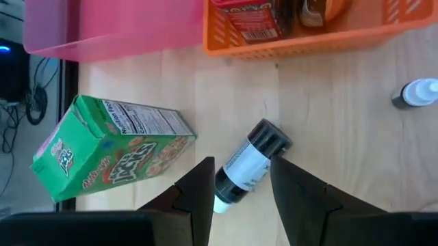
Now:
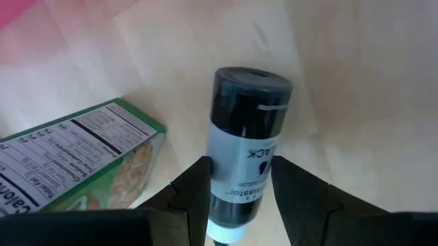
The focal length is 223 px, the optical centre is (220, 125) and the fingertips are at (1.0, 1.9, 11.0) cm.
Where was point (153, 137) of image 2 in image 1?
[190, 136]
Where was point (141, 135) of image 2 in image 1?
[185, 132]
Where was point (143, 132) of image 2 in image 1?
[186, 131]
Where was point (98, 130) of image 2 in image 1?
[167, 119]
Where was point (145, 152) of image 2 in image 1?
[182, 142]
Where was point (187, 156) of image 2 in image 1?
[201, 157]
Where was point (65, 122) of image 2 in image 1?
[155, 109]
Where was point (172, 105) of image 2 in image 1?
[206, 125]
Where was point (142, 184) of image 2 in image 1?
[167, 164]
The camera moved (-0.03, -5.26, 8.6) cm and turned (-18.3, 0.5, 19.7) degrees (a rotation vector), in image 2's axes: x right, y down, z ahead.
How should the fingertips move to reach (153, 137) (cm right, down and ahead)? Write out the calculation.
Same point in image 1: (190, 136)
Lens distortion: small
With the camera's turn undone = (190, 136) rotated by (18.3, -0.5, -19.7) degrees = (180, 75)
Disparity in y = 75 - 137 = -62 px
Pixels from centre = 75 - 125 = -50 px
Depth = (focal length * move down - pixels from centre * move ahead) / disparity = (223 * (-5.26) - (-50) * 8.6) / (-62) = (-1172.98 - (-430)) / (-62) = -742.98 / (-62) = 12.0 cm
Right of the camera = (x - centre x) * depth / focal length = (153 - 220) * 12.0 / 223 = -3.6 cm
Down from the camera = (y - centre y) * depth / focal length = (137 - 125) * 12.0 / 223 = 0.6 cm
Offset = (right, down, depth) - fingertips = (-3.6, 0.6, 12.0) - (1.0, 1.9, 11.0) = (-4.6, -1.3, 1.0) cm
Between the fingers? maybe
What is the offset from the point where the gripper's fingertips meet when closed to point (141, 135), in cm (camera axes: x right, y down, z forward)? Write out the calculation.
Same point in image 1: (185, 132)
Lens distortion: small
With the camera's turn undone = (185, 132) rotated by (18.3, -0.5, -19.7) degrees = (174, 73)
Disparity in y = 73 - 135 = -62 px
Pixels from centre = 73 - 125 = -52 px
Depth = (focal length * move down - pixels from centre * move ahead) / disparity = (223 * (-5.26) - (-52) * 8.6) / (-62) = (-1172.98 - (-447.2)) / (-62) = -725.78 / (-62) = 11.7 cm
Right of the camera = (x - centre x) * depth / focal length = (141 - 220) * 11.7 / 223 = -4.1 cm
Down from the camera = (y - centre y) * depth / focal length = (135 - 125) * 11.7 / 223 = 0.5 cm
Offset = (right, down, depth) - fingertips = (-4.1, 0.5, 11.7) - (1.0, 1.9, 11.0) = (-5.1, -1.4, 0.7) cm
Between the fingers? no
